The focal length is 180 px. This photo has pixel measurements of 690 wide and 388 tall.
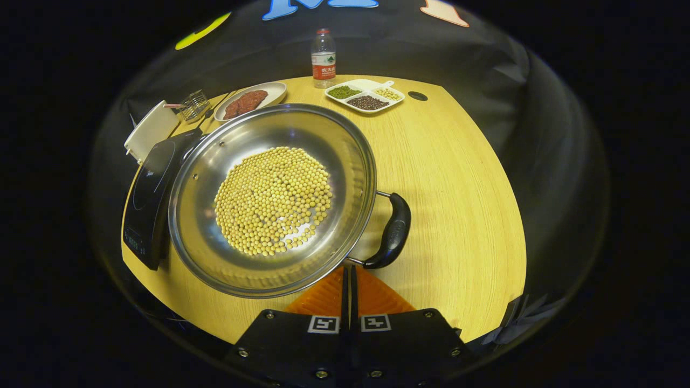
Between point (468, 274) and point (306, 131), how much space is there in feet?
1.046

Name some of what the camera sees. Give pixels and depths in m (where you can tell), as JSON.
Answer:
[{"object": "table", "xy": [458, 178], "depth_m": 0.233}, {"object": "cooktop", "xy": [148, 188]}]

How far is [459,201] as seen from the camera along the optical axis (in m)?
0.214

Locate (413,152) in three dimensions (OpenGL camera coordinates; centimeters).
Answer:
(11.0, 8.5, -25.9)

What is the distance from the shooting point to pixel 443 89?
0.398 m

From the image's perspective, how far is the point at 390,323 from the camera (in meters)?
0.061

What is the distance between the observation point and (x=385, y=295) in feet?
0.316

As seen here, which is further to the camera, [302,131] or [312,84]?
[312,84]

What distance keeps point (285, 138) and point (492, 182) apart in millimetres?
366

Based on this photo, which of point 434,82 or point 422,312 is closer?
point 422,312

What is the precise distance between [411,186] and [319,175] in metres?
0.126

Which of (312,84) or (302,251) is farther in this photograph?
(312,84)

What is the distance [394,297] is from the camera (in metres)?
0.093

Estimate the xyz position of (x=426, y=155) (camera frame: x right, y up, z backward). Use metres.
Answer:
(0.133, 0.081, -0.256)

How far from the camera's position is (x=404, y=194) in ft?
0.731

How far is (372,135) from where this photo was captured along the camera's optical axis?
0.919 ft

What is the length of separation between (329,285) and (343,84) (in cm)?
47.6

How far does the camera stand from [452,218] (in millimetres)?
202
